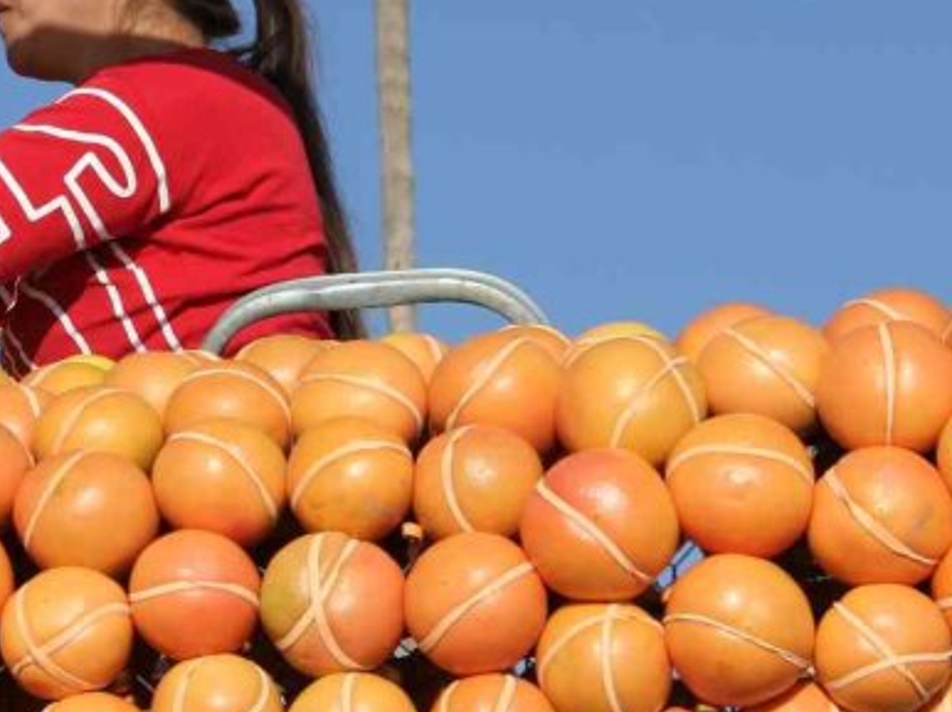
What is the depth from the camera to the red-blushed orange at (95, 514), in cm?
221.5
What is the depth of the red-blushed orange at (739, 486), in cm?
212.5
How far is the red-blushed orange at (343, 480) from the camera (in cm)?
220.3
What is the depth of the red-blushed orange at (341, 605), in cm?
211.1
